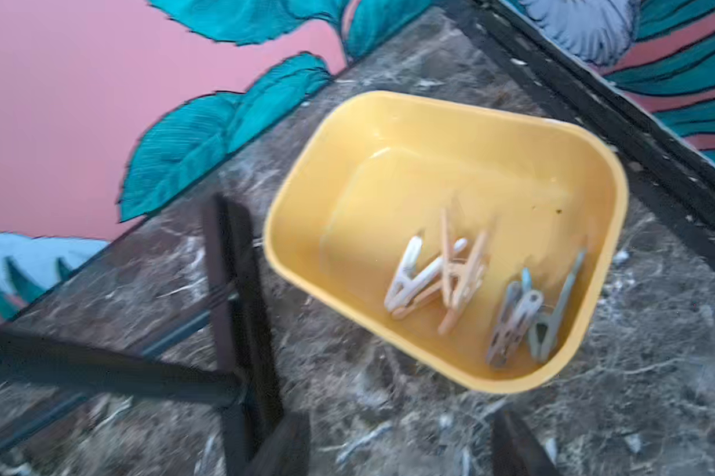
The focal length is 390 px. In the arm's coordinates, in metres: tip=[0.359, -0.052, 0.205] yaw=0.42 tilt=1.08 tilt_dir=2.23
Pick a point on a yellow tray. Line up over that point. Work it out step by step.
Yellow tray: at (400, 157)
Spot straight below the gripper: (521, 452)
Offset right in the picture ≈ -0.074 m
Offset up in the picture ≈ 0.222 m
Picture right, in the arm's axes = (cos(yaw), sin(yaw)) = (cos(0.42), sin(0.42)) = (0.913, 0.408)
Picture up, in the arm's axes = (-sin(yaw), cos(yaw)) = (-0.408, 0.913)
Move = offset right * picture right + offset up * picture up = -0.074 * (0.913, 0.408) + 0.222 * (-0.408, 0.913) = (-0.158, 0.172) m
Goal = tip + move = (0.359, -0.052) + (-0.158, 0.172) = (0.201, 0.120) m
Length of the move = sqrt((-0.158)^2 + 0.172^2) = 0.234 m
Lined up before the move (within 0.02 m)? 0.234 >= 0.02, so no
